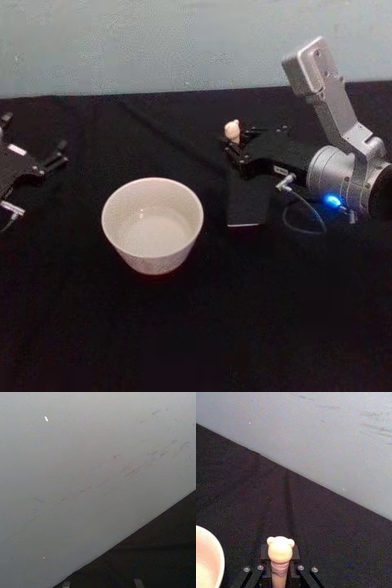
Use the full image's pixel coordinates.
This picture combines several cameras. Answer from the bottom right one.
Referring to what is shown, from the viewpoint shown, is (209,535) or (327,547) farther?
(327,547)

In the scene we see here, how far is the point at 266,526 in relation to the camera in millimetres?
361

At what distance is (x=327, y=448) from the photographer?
42.3cm

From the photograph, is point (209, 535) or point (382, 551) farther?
point (382, 551)

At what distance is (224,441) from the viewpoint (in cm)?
57.6

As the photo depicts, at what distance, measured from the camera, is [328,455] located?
43.1cm

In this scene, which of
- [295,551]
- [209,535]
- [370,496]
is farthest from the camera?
[370,496]

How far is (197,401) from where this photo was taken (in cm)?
59.5

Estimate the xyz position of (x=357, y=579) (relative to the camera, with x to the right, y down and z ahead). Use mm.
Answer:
(94, 134, 311)

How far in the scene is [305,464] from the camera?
478 millimetres

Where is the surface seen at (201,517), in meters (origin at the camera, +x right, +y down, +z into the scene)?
(-0.173, 0.052, 0.355)

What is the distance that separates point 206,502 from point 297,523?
0.187 m

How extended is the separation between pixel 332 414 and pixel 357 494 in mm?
174

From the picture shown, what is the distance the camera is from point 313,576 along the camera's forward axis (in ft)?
0.435

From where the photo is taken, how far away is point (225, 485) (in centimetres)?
43.0

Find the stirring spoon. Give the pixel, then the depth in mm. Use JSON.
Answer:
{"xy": [280, 560], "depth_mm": 138}

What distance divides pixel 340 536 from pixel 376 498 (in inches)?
4.65
